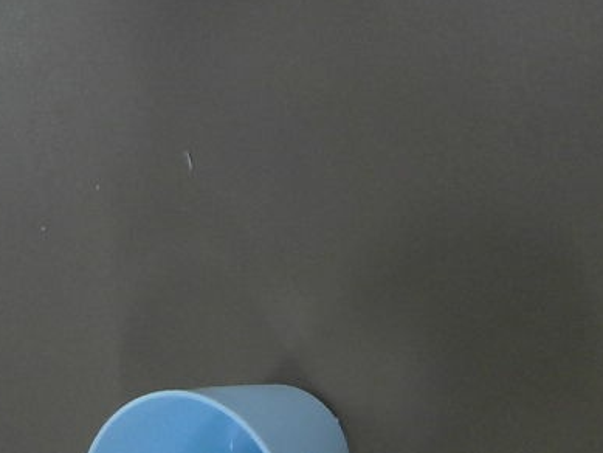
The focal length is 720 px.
what is distance of the surface at (569,430) to the camera
I need it in centimetres. Tell me briefly.
Looks like 26.1cm.

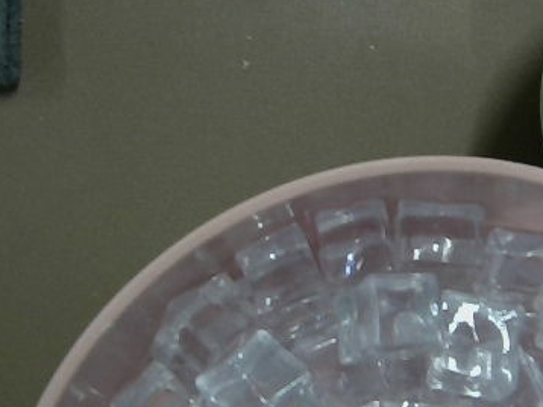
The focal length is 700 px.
what is distance of the surface at (59,149) to the camera
I need it in centimetres. Tell me briefly.
Looks like 25.2cm.

